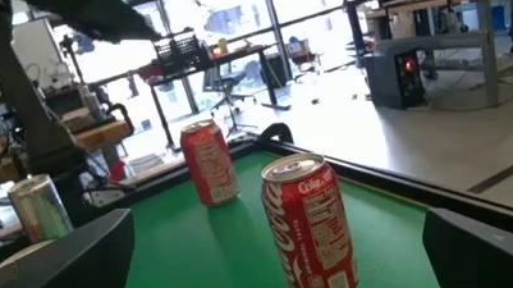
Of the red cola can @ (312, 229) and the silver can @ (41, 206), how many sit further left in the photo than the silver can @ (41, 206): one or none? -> none
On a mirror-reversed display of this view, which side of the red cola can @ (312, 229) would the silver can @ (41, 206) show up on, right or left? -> right
